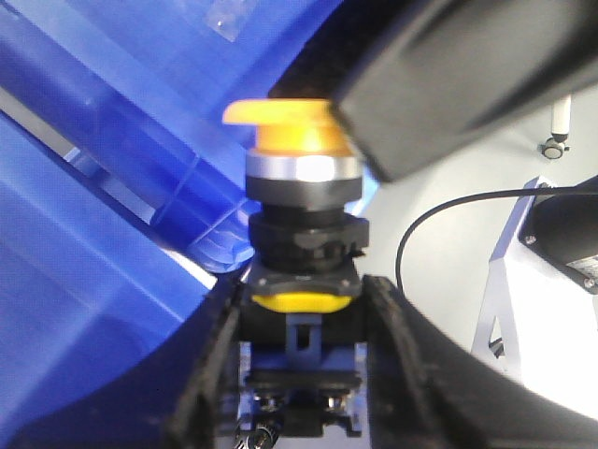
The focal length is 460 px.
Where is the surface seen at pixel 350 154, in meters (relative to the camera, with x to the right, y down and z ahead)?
(0.012, -0.011, 0.104)

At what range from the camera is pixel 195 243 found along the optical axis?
30.4 centimetres

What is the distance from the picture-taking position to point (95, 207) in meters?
0.16

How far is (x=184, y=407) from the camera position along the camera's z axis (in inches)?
2.58

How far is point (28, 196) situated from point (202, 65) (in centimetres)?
24.4

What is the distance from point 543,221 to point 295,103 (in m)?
0.42

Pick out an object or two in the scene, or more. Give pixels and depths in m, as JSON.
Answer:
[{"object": "yellow button", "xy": [297, 127], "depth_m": 0.101}]

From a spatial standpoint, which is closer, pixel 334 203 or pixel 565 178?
pixel 334 203

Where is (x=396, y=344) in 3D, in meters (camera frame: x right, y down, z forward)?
(0.018, 0.027, 0.088)

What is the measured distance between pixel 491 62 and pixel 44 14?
16.8 cm

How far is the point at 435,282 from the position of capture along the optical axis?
1.29 metres

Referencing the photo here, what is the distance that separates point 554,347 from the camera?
1.508 feet

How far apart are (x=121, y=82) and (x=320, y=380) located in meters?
0.14

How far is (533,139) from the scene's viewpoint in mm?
1556

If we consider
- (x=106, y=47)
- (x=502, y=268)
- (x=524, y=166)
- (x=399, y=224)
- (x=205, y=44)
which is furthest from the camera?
(x=524, y=166)

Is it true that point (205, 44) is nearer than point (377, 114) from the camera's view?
No

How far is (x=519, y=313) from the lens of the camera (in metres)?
0.45

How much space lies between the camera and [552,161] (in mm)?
1547
